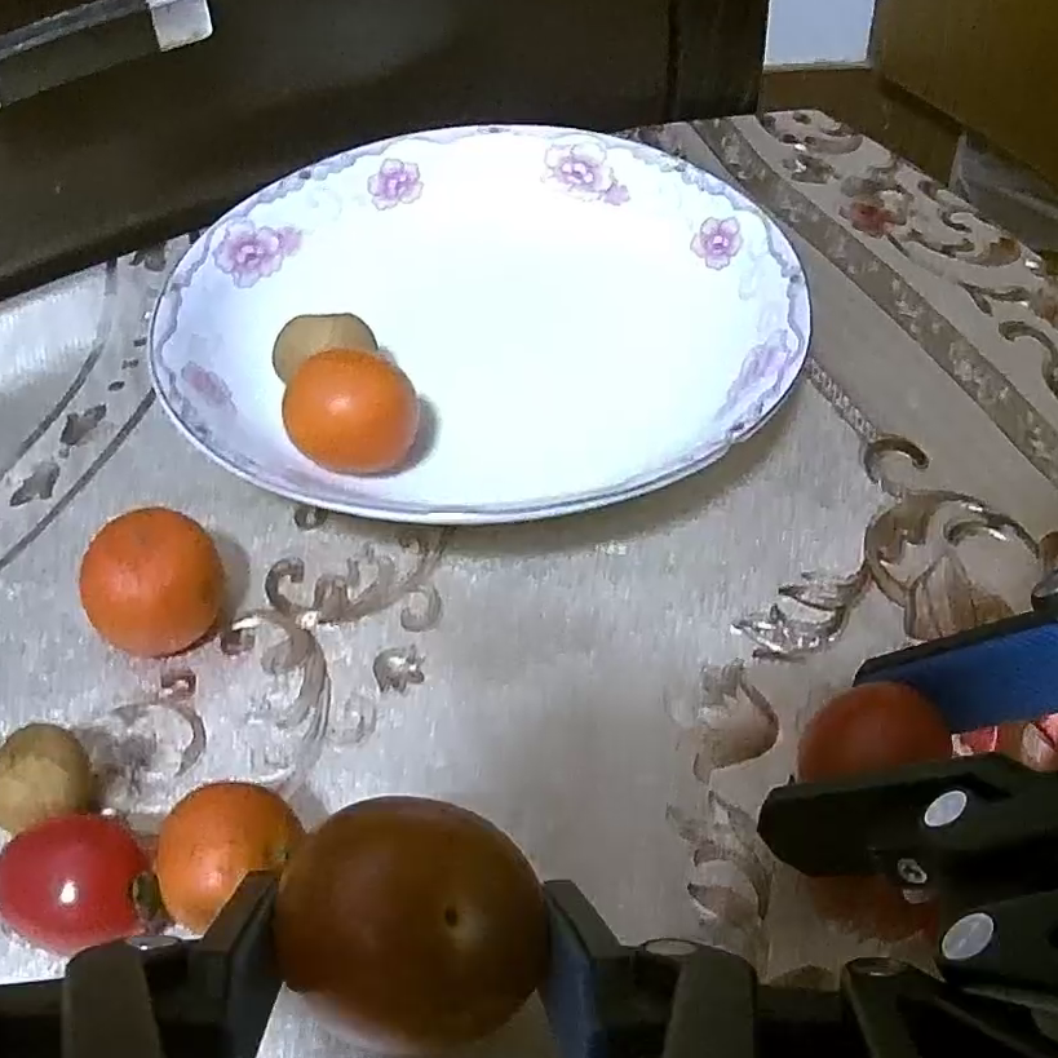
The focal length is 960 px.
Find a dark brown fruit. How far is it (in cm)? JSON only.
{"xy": [411, 929], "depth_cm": 12.1}
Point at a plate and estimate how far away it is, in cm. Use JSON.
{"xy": [591, 311], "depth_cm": 27.0}
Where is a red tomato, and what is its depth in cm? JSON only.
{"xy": [66, 876], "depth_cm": 17.2}
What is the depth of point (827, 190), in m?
0.31
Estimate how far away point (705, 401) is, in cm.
23.6
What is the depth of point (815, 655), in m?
0.21
